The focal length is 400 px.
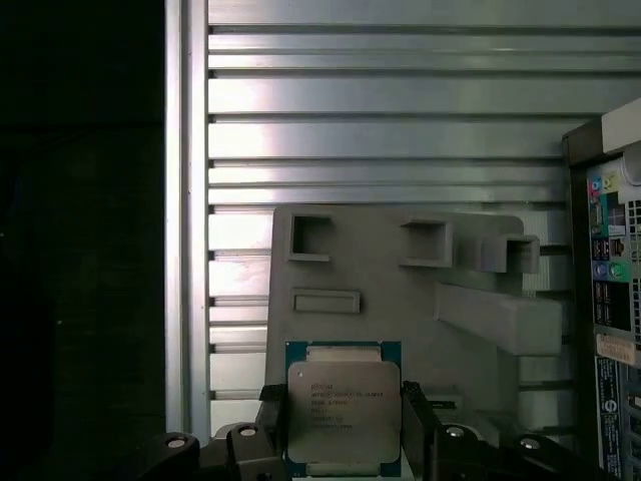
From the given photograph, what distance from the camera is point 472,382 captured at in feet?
1.114

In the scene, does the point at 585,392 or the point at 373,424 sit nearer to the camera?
the point at 373,424

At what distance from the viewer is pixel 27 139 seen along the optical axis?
1.132 meters

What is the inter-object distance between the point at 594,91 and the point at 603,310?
19.6 cm

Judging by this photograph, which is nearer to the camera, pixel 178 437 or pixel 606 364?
pixel 178 437

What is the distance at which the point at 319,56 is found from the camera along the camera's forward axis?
0.351m

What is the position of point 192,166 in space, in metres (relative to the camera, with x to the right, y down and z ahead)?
(-0.109, -0.068, 0.345)

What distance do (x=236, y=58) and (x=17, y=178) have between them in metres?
1.076

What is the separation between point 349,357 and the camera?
155mm

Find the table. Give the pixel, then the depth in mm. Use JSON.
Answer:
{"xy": [381, 90], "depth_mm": 351}

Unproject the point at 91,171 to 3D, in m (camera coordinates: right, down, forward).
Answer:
(-0.665, -0.213, 1.156)

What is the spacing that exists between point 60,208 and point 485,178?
121.1 centimetres

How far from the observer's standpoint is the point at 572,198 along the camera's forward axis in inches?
13.19

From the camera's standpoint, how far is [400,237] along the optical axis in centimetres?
34.2

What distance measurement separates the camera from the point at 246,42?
35.0 centimetres

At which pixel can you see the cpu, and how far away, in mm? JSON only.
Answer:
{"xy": [343, 402], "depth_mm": 149}

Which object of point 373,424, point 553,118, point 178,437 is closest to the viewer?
point 178,437

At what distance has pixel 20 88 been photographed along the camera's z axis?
3.761ft

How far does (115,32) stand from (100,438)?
3.880 feet

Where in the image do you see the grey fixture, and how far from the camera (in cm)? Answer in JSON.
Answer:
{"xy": [401, 291], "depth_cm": 34.0}
